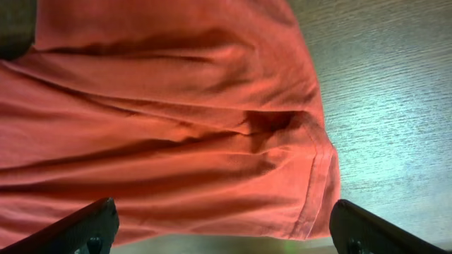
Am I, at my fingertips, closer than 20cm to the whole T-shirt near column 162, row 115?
yes
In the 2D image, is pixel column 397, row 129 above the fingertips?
yes
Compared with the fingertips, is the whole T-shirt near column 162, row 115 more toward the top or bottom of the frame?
top
